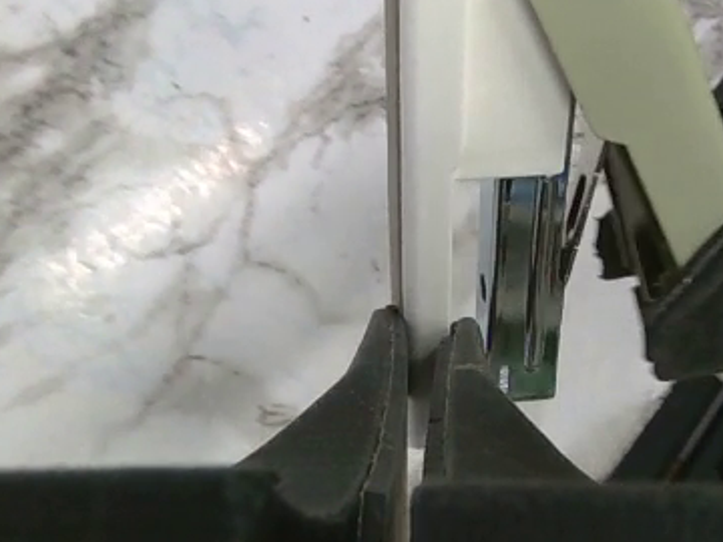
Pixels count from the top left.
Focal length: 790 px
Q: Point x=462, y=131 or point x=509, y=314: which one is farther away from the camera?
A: Between point x=509, y=314 and point x=462, y=131, the one that lies farther from the camera is point x=509, y=314.
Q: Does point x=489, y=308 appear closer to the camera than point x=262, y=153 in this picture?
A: yes
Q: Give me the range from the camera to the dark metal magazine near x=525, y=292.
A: The dark metal magazine near x=525, y=292 appears at a camera distance of 143 mm.
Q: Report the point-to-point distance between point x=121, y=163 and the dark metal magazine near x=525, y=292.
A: The distance of point x=121, y=163 from the dark metal magazine near x=525, y=292 is about 193 mm.
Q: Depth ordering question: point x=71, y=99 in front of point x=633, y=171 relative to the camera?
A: no
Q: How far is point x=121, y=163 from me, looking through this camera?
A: Looking through the camera, point x=121, y=163 is about 292 mm away.
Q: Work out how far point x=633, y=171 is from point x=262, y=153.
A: A straight line from point x=633, y=171 to point x=262, y=153 would be 208 mm long.
